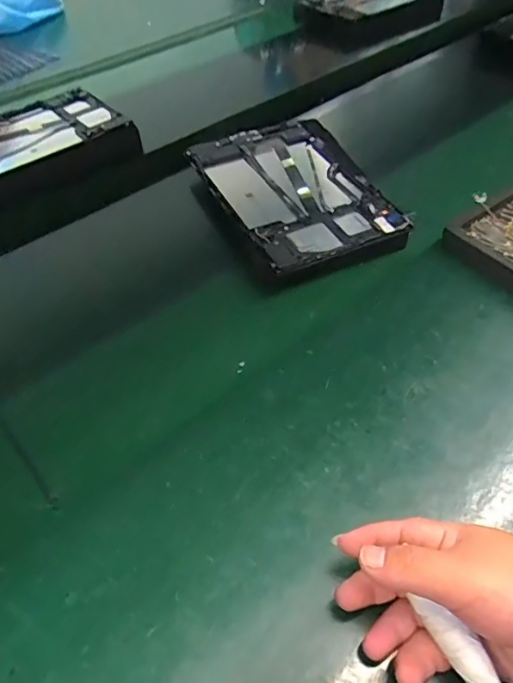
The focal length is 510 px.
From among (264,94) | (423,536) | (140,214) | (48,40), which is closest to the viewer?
(423,536)

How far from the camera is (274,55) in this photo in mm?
1237

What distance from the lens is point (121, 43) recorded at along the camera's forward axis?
106.2 centimetres

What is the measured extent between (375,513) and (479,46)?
782 mm

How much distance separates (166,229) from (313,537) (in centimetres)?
49.9

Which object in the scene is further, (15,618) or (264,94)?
(264,94)

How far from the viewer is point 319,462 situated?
35.4 cm

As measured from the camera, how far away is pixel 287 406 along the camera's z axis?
381 millimetres

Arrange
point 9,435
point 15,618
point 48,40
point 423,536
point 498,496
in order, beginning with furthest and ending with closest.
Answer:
point 48,40 → point 9,435 → point 498,496 → point 15,618 → point 423,536

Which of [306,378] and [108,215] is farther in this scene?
[108,215]

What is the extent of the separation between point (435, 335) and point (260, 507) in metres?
0.205

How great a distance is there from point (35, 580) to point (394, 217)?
42.7 cm

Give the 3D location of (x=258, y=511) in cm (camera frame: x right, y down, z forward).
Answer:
(0.1, 11.0, 33.2)

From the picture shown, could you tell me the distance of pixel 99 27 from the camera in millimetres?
1042

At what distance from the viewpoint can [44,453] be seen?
37.7 centimetres

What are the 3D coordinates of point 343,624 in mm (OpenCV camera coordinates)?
(49, 159, 289)

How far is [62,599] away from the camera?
30.3cm

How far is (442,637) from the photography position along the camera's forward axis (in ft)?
0.831

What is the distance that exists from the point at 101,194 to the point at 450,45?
21.58 inches

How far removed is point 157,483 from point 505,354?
28.8cm

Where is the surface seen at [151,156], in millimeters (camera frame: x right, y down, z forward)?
(-139, -246, 686)

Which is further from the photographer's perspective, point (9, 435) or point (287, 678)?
point (9, 435)

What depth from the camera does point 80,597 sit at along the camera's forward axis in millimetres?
303
